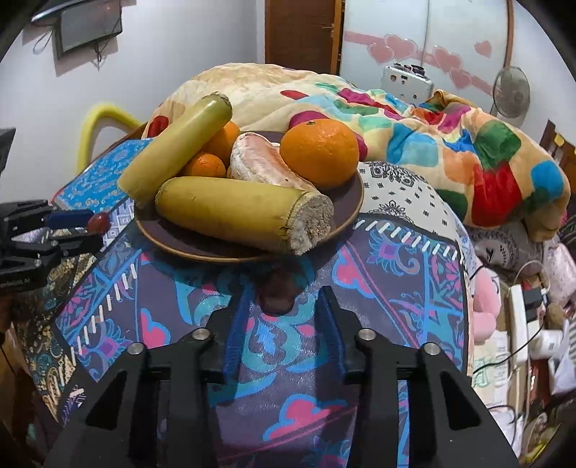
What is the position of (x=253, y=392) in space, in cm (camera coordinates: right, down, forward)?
(-1.4, 7.4, 8.9)

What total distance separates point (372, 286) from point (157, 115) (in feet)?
2.482

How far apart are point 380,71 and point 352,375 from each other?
2.035m

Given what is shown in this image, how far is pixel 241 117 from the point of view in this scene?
0.439 m

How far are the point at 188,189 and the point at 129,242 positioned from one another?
80 mm

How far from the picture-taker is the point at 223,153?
0.187 metres

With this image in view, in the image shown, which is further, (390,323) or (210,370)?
(390,323)

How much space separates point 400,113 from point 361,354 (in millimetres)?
902

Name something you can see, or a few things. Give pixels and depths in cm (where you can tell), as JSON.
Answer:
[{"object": "power strip", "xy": [518, 324]}, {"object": "brown plate", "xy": [346, 205], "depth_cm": 15.4}, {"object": "yellow chair", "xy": [97, 122]}]

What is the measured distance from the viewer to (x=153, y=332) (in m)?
0.104

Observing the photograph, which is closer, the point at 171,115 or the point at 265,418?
the point at 265,418

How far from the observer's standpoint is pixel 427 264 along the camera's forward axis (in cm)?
13.7

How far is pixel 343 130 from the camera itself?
5.92 inches

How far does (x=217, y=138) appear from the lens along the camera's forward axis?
0.579 ft

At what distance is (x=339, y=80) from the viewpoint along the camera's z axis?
73.6cm

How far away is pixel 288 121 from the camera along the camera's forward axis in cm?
37.6

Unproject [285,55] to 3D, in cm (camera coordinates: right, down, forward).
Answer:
(4.2, -209.2, 190.4)

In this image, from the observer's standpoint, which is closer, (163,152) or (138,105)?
(163,152)
